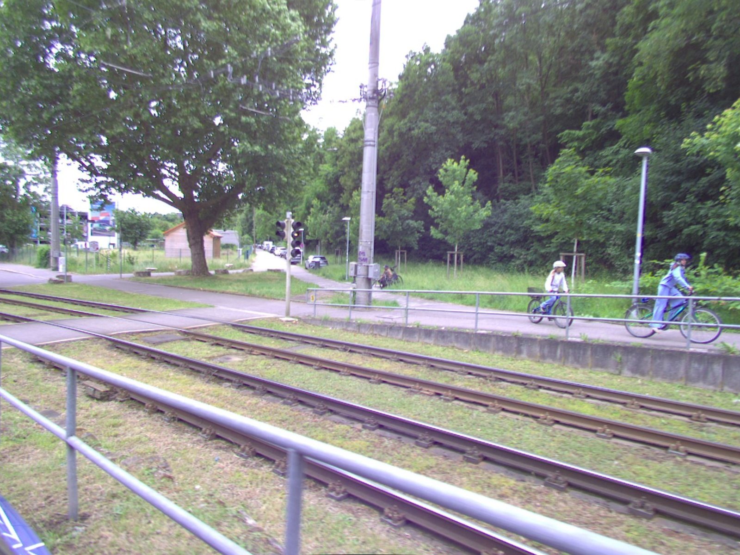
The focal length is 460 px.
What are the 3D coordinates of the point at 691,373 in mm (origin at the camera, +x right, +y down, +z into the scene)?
(5386, 1564, 7819)

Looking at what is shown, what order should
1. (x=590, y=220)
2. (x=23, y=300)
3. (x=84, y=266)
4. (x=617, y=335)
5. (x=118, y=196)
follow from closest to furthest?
(x=617, y=335), (x=590, y=220), (x=23, y=300), (x=118, y=196), (x=84, y=266)

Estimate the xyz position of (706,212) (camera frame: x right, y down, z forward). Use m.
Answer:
(13.11, -2.48, 18.17)

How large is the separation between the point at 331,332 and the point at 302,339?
1.14m

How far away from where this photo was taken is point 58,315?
15.1m

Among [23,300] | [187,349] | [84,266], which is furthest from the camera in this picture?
[84,266]

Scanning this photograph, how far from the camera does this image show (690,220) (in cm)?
1904

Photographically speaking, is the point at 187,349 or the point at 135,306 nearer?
the point at 187,349

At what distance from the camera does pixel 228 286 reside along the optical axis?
78.1 ft

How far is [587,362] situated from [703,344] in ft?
6.05

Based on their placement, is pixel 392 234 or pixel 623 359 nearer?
pixel 623 359

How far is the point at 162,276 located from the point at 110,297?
12.1m

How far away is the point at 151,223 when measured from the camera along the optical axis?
252 ft

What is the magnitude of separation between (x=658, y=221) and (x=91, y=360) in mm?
24037

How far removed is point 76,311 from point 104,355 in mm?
7651

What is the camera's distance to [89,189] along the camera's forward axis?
30.0 metres

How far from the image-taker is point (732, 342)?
753cm

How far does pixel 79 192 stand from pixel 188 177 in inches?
290

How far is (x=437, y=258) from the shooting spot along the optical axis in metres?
41.4

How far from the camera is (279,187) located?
2513cm

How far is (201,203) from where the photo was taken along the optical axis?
2893 cm

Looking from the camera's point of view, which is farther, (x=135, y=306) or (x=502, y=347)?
(x=135, y=306)

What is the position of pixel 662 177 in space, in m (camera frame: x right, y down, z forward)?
(12.61, -4.20, 20.07)
